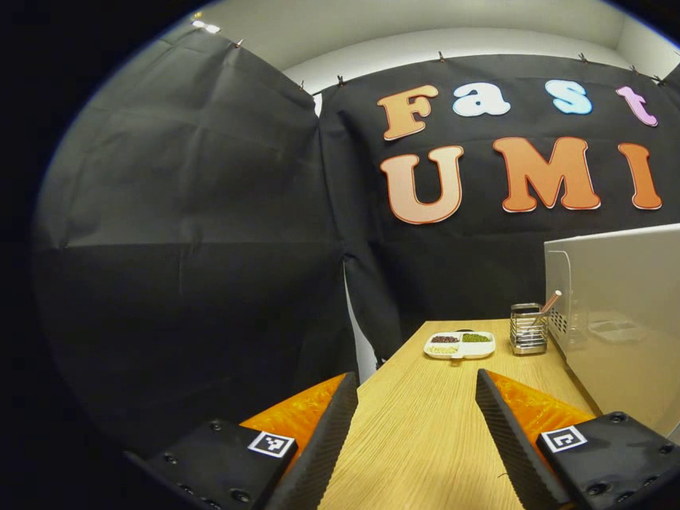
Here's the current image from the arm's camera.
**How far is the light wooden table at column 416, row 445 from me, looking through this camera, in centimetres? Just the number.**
20.4

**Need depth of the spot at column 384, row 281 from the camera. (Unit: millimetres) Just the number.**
1024

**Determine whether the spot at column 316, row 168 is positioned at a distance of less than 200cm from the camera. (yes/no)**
yes

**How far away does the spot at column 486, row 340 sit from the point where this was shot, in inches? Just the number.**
19.2

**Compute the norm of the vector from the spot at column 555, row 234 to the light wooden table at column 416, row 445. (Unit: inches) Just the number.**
32.1

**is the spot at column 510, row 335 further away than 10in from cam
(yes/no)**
yes

